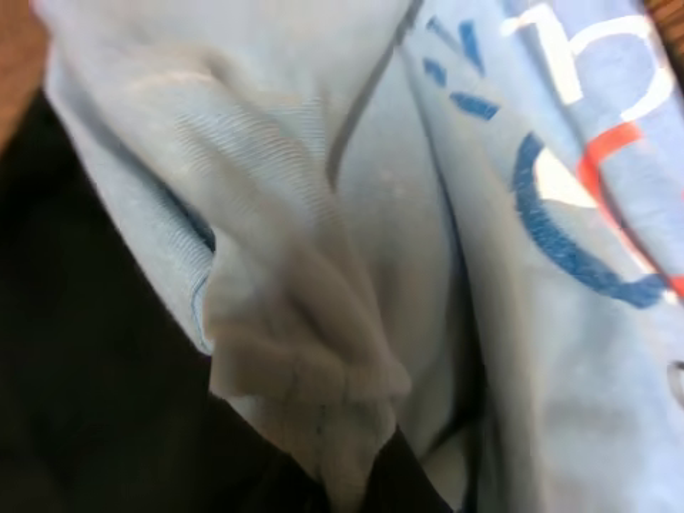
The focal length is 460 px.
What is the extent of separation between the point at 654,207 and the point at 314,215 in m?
0.105

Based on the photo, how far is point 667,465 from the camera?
0.107 metres

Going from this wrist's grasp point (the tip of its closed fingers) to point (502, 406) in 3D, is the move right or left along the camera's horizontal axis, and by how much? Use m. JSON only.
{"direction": "right", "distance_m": 0.040}

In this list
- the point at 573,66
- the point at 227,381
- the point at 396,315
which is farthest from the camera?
the point at 573,66

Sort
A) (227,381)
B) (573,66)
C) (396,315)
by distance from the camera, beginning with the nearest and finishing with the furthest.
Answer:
(227,381), (396,315), (573,66)

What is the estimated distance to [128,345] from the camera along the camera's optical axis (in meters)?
0.132

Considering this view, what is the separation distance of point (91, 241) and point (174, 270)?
0.043 metres

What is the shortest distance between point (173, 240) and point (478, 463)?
0.319ft

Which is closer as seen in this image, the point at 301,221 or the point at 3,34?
the point at 301,221

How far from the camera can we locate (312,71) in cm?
13.0

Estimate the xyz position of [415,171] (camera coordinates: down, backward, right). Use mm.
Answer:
(-24, -129, 21)

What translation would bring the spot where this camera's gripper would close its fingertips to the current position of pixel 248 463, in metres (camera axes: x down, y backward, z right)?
(0.021, -0.029, -0.025)

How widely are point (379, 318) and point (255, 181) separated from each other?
0.045 metres

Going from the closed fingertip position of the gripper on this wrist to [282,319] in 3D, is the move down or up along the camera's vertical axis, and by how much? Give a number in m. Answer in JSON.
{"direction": "up", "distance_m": 0.021}

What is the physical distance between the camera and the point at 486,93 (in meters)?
0.137

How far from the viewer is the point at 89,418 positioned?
0.128 m

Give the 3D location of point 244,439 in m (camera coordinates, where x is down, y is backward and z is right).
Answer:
(0.049, -0.124, -0.026)

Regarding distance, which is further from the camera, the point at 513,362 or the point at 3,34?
the point at 3,34

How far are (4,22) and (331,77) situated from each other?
0.117m

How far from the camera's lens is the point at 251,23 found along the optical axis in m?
0.134

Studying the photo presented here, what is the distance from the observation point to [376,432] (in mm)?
75

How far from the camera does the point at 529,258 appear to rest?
0.121 metres

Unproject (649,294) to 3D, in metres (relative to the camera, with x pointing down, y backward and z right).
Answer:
(0.010, -0.121, 0.081)

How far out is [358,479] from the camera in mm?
67

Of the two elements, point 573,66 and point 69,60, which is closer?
point 69,60

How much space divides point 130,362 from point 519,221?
115mm

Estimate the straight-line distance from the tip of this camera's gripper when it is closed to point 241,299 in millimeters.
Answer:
34
